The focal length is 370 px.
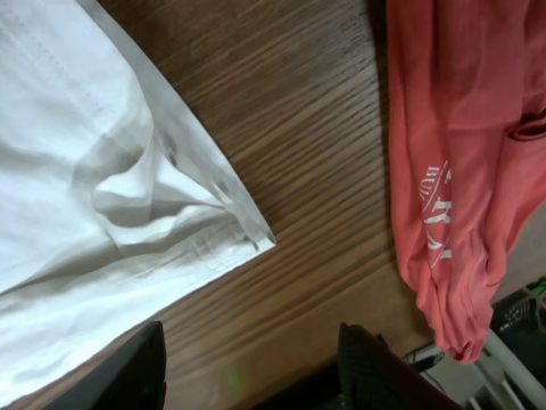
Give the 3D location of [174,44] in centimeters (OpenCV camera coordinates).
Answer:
(-3.9, -6.3, 14.4)

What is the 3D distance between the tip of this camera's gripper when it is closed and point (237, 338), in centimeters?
18.6

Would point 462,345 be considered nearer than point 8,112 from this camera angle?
No

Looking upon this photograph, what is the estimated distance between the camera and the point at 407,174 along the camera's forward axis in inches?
8.40

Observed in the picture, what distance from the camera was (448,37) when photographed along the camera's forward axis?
0.154 meters

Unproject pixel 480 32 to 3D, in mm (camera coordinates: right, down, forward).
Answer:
(86, -71, 154)

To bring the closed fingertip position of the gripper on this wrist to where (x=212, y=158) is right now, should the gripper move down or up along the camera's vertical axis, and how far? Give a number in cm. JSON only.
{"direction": "up", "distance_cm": 5.6}

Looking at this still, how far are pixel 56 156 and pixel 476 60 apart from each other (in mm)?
185

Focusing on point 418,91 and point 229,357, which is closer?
point 418,91

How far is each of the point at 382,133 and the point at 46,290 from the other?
0.656ft

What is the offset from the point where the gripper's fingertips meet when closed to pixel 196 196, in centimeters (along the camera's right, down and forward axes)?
(-3.4, -3.9, 8.6)

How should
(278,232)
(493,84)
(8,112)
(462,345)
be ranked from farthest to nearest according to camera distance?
(462,345) → (278,232) → (493,84) → (8,112)

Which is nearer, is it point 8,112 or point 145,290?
point 8,112

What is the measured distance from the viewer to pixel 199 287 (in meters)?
0.227

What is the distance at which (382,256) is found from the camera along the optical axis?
0.261m

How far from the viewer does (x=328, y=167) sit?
202 millimetres

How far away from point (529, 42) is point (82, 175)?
20.9cm

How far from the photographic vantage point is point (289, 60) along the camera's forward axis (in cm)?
16.1

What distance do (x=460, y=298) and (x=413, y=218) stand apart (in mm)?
98

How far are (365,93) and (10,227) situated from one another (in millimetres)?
181

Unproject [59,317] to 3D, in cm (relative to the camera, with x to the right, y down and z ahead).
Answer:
(-12.2, 6.4, 20.6)

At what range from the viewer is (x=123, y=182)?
0.539 feet

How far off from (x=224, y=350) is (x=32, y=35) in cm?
22.7

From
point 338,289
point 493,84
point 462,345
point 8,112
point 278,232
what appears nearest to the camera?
point 8,112

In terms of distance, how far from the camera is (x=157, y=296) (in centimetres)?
20.5

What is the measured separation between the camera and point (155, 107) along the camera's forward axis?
0.506 ft

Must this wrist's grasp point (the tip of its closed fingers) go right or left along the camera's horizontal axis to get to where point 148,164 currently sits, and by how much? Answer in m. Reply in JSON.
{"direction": "left", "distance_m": 0.052}
